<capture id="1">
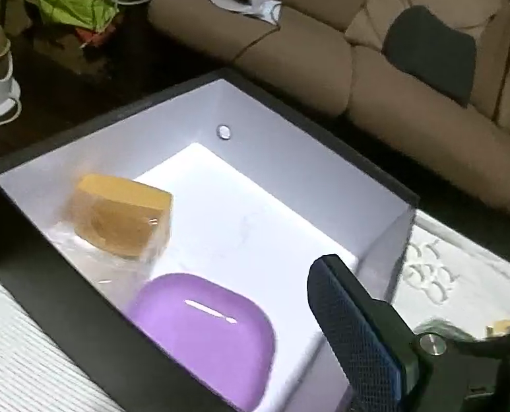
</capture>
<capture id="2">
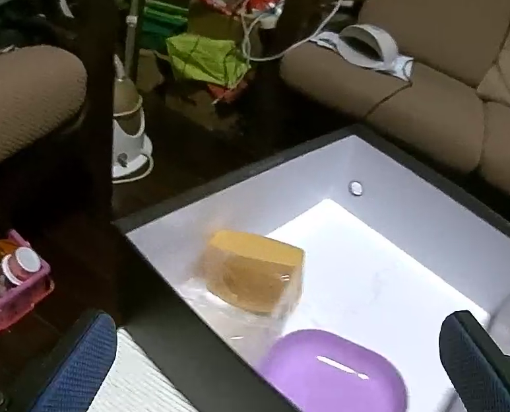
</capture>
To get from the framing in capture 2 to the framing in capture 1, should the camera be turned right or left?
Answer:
right
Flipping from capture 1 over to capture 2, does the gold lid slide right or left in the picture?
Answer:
right
